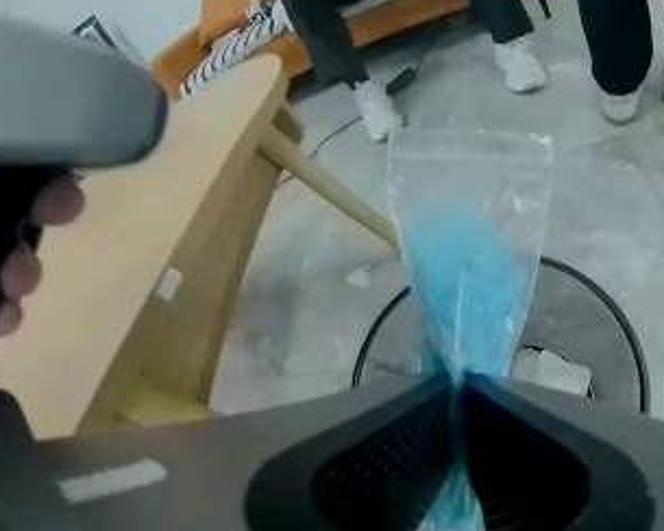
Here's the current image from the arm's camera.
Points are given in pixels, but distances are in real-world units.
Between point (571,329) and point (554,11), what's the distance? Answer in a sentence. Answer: Measured point to point, point (571,329) and point (554,11) are 126.3cm apart.
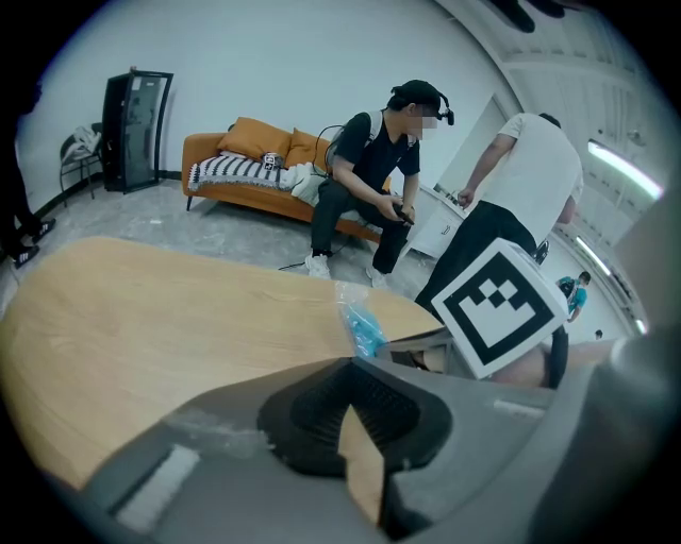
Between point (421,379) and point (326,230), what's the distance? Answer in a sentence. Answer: Measured point to point, point (421,379) and point (326,230) are 75.1cm apart.
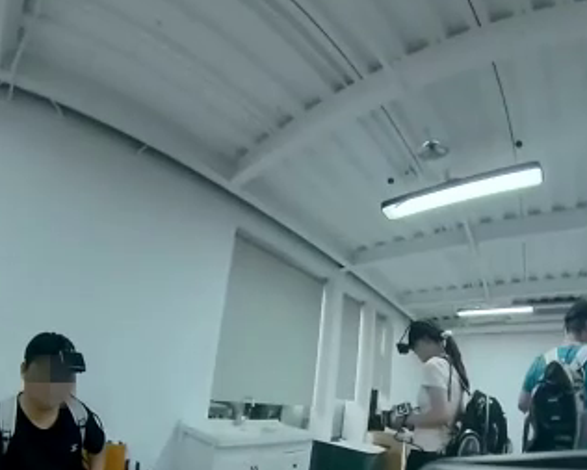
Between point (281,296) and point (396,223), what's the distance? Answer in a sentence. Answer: Measured point to point, point (281,296) and point (396,223) are 135.0cm apart.
